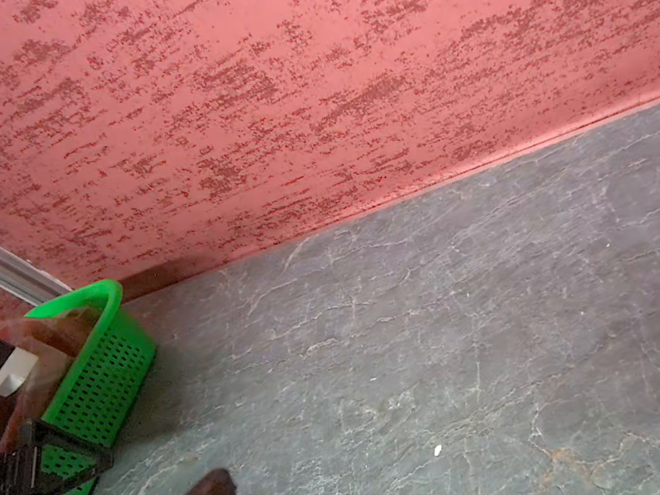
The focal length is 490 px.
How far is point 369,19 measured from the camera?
1.485 feet

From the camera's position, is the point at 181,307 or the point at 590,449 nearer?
the point at 590,449

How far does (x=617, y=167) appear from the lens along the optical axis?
1.316ft

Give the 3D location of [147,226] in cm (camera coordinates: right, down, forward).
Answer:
(-24.4, -3.1, 76.9)

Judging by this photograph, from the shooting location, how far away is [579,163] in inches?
17.07

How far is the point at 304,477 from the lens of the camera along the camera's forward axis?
44.7 centimetres

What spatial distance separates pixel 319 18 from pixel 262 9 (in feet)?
0.175

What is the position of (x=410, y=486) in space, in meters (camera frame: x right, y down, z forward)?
(0.064, 0.169, 0.374)

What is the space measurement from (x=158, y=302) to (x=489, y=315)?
0.563m

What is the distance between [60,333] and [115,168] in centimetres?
19.6

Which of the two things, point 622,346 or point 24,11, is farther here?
point 24,11

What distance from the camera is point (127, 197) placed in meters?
0.728

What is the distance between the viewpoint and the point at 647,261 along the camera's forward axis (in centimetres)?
33.6

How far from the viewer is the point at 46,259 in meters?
0.887

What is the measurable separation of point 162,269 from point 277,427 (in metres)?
0.423

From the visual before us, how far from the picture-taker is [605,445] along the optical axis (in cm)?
29.3

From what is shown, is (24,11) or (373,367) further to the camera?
(24,11)
